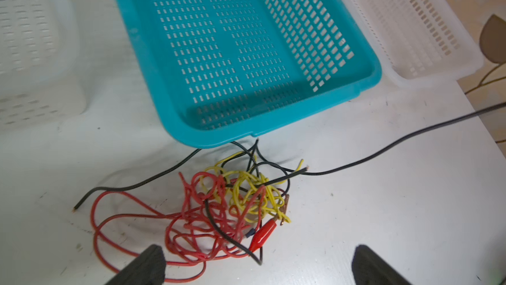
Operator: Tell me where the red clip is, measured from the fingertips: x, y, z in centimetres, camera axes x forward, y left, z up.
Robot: (11.2, -0.4, -3.8)
